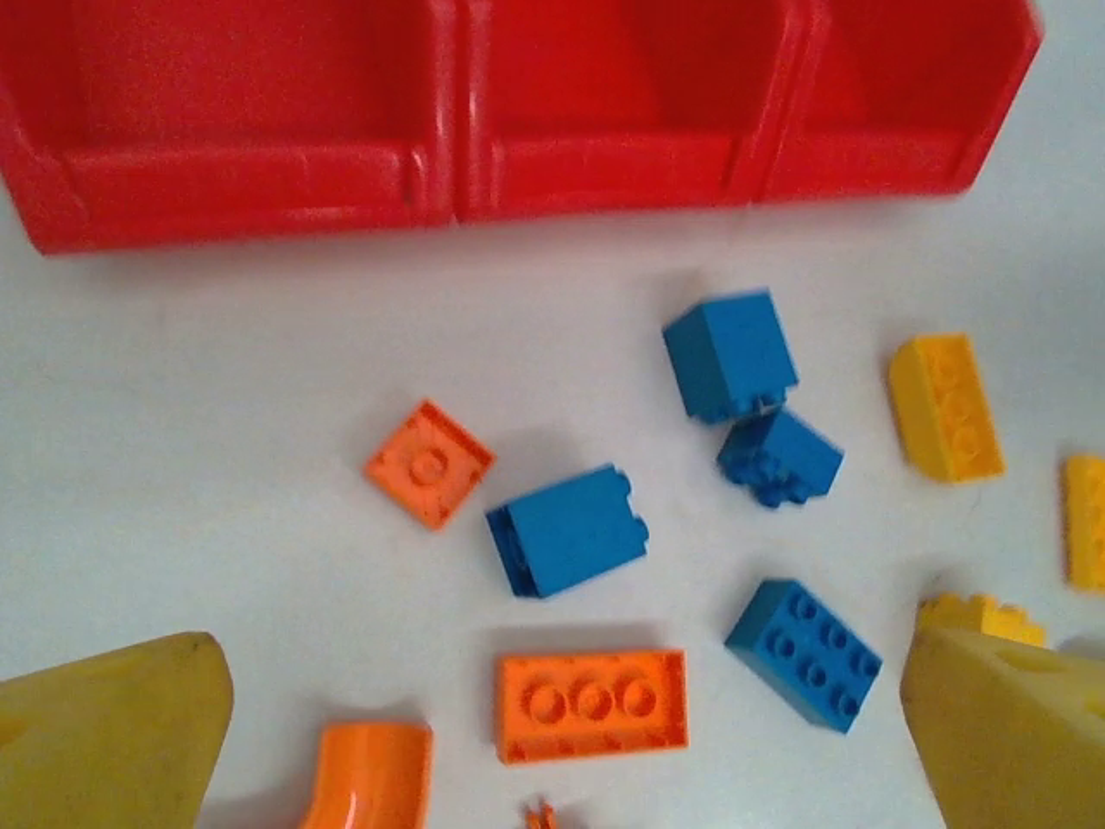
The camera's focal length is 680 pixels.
<question>How wide should I open the fingers to get around the blue brick at (788, 638)? Give it in cm. Leave out the unit.</question>
<answer>3.5</answer>
<question>Could you tell me whether the blue lego at (772, 453) would fit into a gap 10 cm wide? True or false?</question>
<answer>true</answer>
<question>I need the actual distance from the small orange plate at (432, 461) to the blue block at (570, 531), not the on-screen one. Give it in cm. Leave out the unit.</question>
<answer>5.2</answer>
<question>Would a 5 cm slot accommodate the small orange plate at (432, 461) widthwise? True or false?</question>
<answer>true</answer>
<question>What's the end-to-end length of the blue block at (570, 531)? Give it in cm. Leave out the unit.</question>
<answer>4.7</answer>
<question>How wide should I open the fingers to get around the blue block at (570, 531)? Give it in cm. Leave out the unit.</question>
<answer>3.1</answer>
